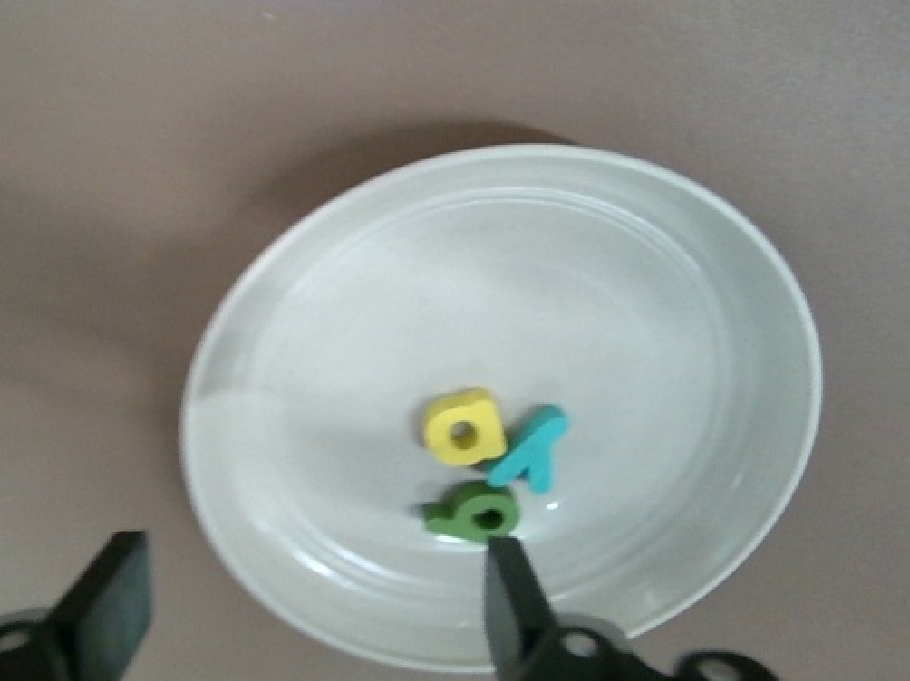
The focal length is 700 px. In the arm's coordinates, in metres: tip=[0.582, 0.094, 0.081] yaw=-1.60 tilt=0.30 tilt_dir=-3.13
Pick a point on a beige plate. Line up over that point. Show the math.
Beige plate: at (381, 323)
Going straight down, the gripper lands at: (330, 397)
Offset right in the picture ≈ 0.017 m
Offset up in the picture ≈ 0.027 m
Picture right, in the arm's axes = (cos(yaw), sin(yaw)) = (cos(-1.60), sin(-1.60)) = (-0.029, -1.000)
Picture up, in the arm's axes = (-sin(yaw), cos(yaw)) = (1.000, -0.029)
Move = offset right × picture right + offset up × picture up = 0.017 × (-0.029, -1.000) + 0.027 × (1.000, -0.029) = (0.027, -0.018) m
New position = tip + move = (0.582, 0.094) + (0.027, -0.018) = (0.609, 0.076) m
Distance to move = √(0.027² + (-0.018)²) = 0.032 m
Lined up already (within 0.02 m)? 0.032 ≥ 0.02, so no
